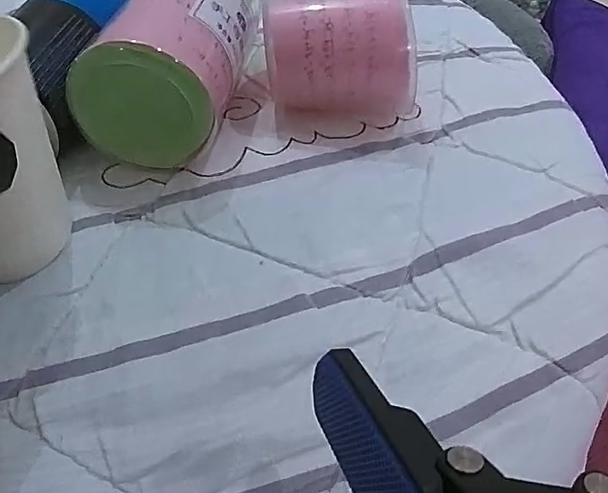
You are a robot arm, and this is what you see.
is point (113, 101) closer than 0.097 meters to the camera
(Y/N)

N

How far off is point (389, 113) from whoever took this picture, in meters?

about 0.248 meters

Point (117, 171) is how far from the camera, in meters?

about 0.224 meters

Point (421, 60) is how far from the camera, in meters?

about 0.295 meters

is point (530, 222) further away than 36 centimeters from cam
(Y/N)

N

